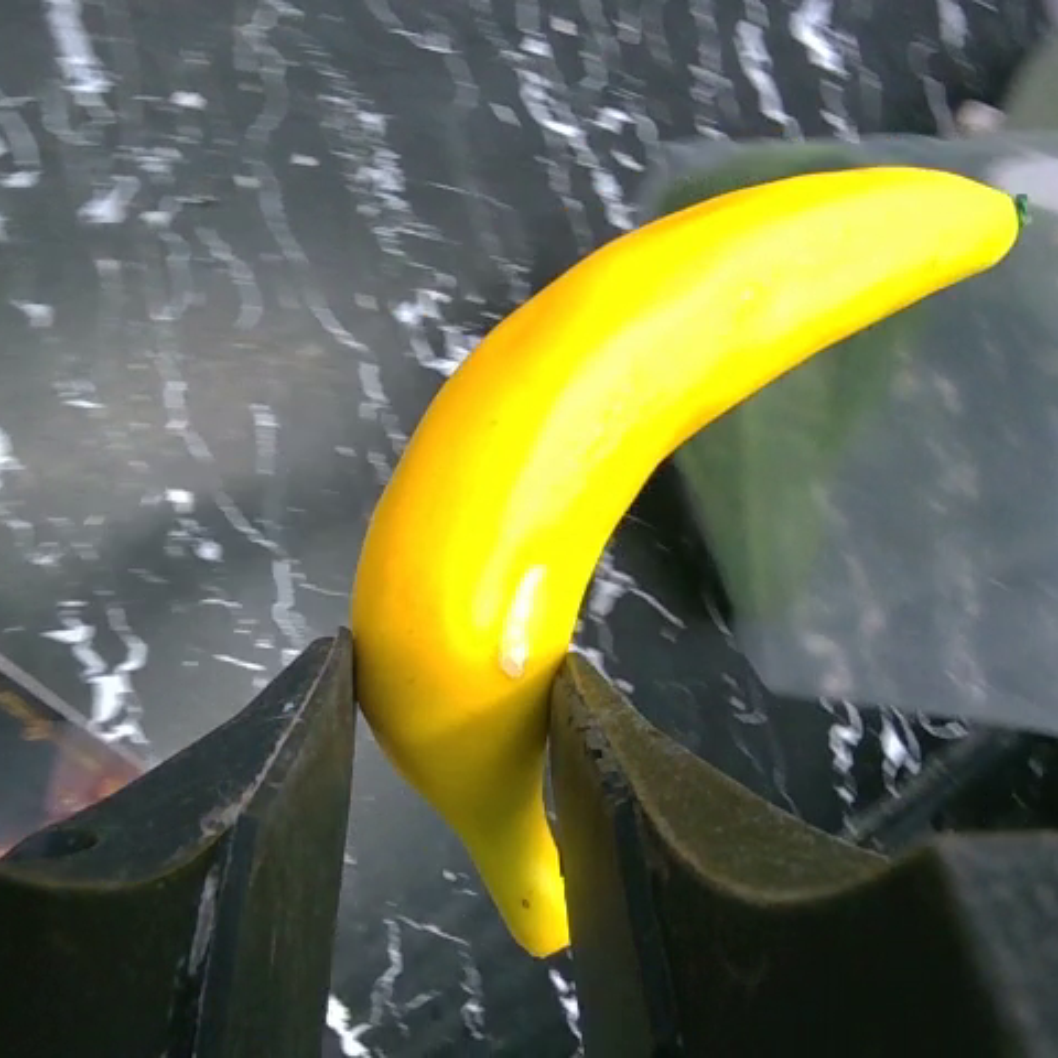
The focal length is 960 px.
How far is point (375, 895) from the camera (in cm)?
39.3
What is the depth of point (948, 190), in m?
0.165
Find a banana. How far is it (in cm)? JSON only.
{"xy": [763, 274], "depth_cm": 14.5}
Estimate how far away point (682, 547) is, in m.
0.472
